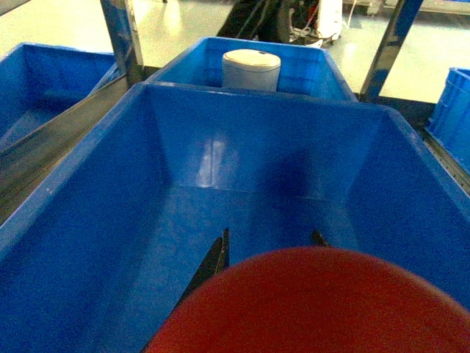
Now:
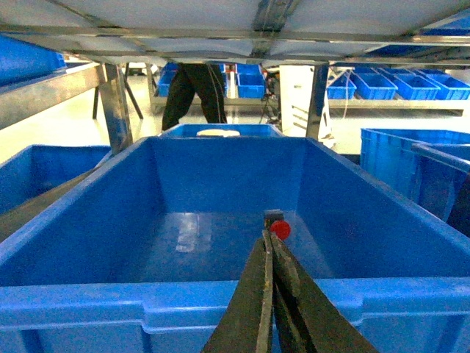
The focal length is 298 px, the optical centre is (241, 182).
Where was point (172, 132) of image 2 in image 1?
[188, 55]
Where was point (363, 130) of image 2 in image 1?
[452, 71]
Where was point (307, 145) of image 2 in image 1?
[384, 119]
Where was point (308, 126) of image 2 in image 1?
[378, 59]
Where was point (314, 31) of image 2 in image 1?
out of view
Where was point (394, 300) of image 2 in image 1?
out of view
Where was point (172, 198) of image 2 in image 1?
[179, 167]
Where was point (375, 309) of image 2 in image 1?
out of view
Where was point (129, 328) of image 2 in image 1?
out of view
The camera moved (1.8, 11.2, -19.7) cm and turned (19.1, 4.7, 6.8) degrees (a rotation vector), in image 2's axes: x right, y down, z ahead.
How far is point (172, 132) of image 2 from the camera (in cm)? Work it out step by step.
Match in image 1: (188, 55)
Lens distortion: small
Without the rotation = (188, 55) rotated by (-19.1, -4.7, -6.8) degrees = (159, 168)
Shift in y = 168 − 132 = 36 px
Pixels from centre = 168 − 182 = -14 px
Depth = (focal length × move down − pixels from centre × move ahead) / shift = (298 × 11.2 − (-14) × (-19.7)) / 36 = (3337.6 − 275.8) / 36 = 3061.8 / 36 = 85.1 cm
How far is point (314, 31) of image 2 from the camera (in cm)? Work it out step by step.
Match in image 1: out of view, so can't triangulate
Depth ≈ 42.5 cm
